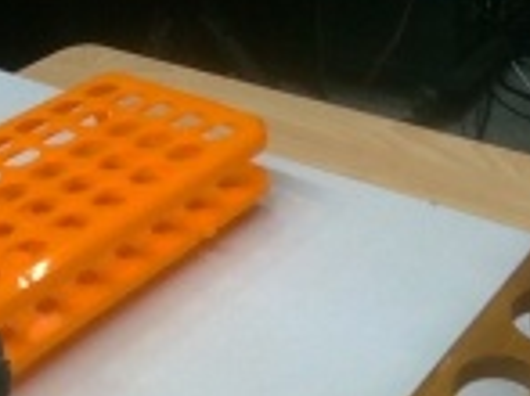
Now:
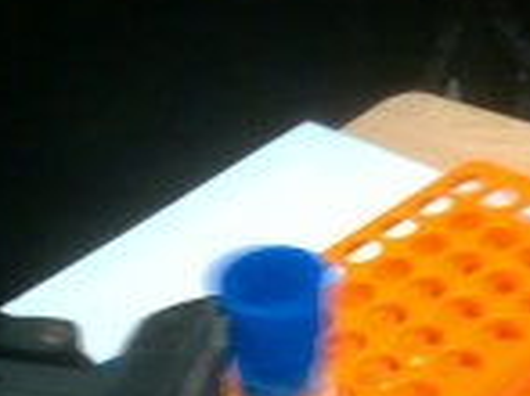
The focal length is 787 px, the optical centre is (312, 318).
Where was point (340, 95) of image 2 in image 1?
hidden
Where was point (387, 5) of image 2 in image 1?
out of view
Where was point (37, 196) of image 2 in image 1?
out of view
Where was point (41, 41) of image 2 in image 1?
out of view
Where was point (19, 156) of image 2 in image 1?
out of view
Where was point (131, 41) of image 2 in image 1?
out of view
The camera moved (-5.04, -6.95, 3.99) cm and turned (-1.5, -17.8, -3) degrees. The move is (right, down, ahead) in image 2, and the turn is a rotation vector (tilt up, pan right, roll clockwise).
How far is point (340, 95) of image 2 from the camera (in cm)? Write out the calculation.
Match in image 1: hidden, so can't triangulate
Depth: about 151.3 cm
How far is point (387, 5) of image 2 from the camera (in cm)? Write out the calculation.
Match in image 1: out of view, so can't triangulate
Depth: about 151.5 cm
